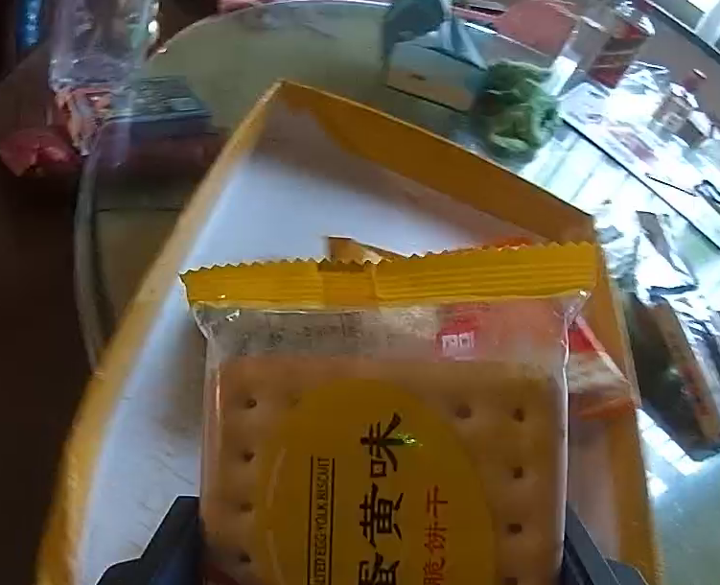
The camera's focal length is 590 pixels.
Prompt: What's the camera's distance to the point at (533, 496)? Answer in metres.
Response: approx. 0.09 metres

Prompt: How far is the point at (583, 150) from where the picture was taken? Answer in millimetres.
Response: approx. 601 millimetres

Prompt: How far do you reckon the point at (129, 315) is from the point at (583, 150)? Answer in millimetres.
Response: approx. 543 millimetres

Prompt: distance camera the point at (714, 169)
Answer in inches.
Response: approx. 32 inches

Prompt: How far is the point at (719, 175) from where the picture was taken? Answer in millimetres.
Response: approx. 806 millimetres

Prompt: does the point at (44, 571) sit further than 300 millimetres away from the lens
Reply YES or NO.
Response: NO

